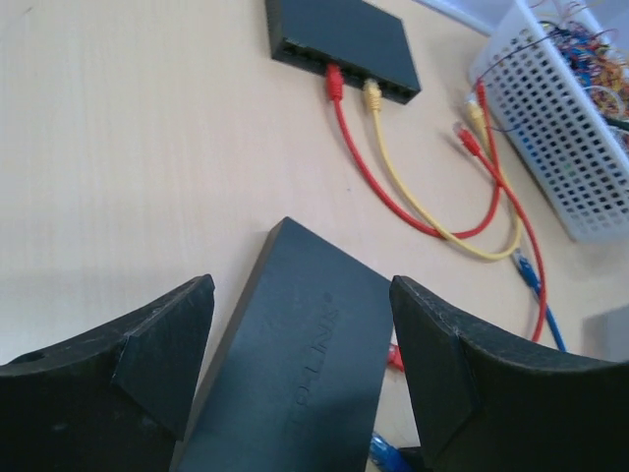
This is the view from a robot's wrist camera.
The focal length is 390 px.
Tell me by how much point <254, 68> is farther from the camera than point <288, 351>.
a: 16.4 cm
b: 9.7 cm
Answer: b
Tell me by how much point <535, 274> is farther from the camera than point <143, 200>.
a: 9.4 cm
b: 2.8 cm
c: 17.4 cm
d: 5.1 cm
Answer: c
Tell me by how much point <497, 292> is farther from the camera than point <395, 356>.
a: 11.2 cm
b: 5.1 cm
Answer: a
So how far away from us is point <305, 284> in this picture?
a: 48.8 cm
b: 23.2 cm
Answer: b
